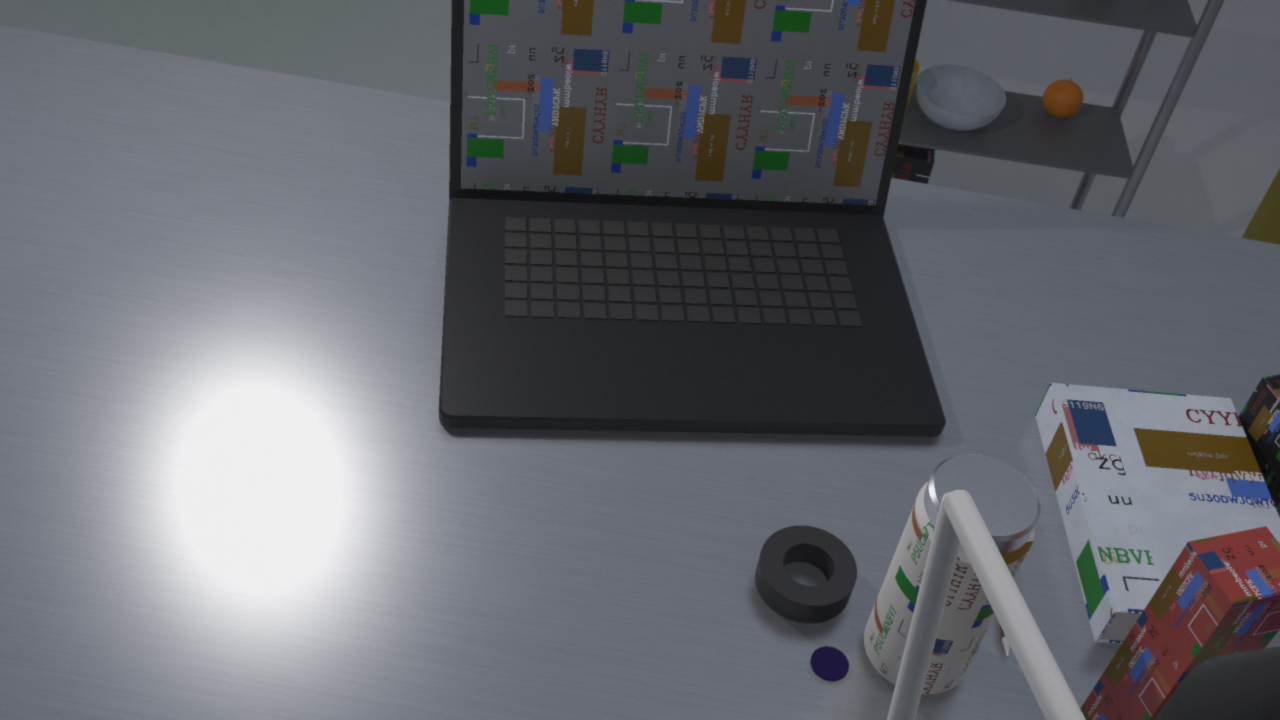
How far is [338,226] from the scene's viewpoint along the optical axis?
1.03 metres

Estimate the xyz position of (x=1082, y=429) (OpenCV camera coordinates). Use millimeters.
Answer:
(301, 47, 910)

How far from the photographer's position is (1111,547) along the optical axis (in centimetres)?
83.9

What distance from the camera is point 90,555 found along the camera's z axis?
79.5 centimetres

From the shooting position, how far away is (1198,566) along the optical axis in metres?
0.63

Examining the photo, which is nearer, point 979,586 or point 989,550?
point 989,550

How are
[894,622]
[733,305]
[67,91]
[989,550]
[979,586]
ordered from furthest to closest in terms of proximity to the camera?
1. [67,91]
2. [733,305]
3. [894,622]
4. [979,586]
5. [989,550]

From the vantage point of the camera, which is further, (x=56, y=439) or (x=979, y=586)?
(x=56, y=439)

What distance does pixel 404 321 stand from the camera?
0.96m

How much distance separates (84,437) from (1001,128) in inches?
67.38

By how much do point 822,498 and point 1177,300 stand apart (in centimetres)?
38.6

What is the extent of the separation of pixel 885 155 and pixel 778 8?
152 millimetres

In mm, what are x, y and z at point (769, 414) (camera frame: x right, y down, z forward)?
(89, 37, 919)

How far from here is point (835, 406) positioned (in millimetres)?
931

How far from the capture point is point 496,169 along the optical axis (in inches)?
40.87

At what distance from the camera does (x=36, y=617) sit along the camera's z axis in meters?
0.76

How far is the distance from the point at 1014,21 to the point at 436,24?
1.28 m
